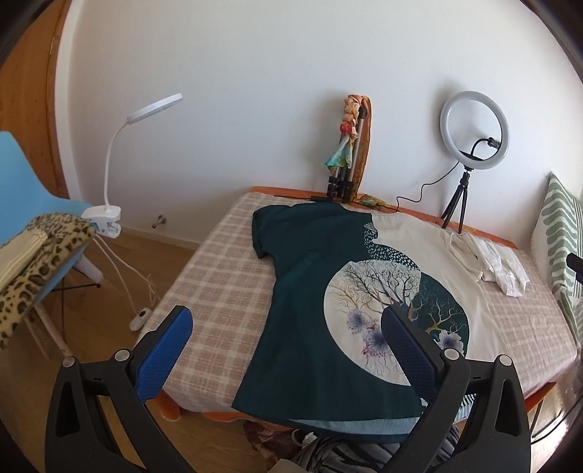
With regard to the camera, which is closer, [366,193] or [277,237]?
[277,237]

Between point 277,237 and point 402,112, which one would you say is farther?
point 402,112

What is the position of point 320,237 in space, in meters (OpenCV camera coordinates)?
(0.073, -0.009, 0.486)

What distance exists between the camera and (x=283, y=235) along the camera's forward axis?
46.7 cm

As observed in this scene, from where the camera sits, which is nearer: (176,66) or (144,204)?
(176,66)

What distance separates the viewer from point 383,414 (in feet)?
0.634

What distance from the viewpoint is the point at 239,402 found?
0.212 metres

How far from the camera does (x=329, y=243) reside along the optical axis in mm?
472

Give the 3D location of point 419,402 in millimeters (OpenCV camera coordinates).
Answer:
(175, 213, 200)

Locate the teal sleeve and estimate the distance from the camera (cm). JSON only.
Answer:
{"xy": [261, 233], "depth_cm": 47.2}

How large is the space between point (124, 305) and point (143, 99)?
0.818m

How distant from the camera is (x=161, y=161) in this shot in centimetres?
76.0

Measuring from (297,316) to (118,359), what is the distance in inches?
11.03

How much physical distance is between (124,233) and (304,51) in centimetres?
122.0

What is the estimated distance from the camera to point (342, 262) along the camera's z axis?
1.407ft

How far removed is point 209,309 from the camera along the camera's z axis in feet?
1.070

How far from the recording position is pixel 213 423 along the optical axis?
1.372 feet

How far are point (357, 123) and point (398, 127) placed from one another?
0.142 metres
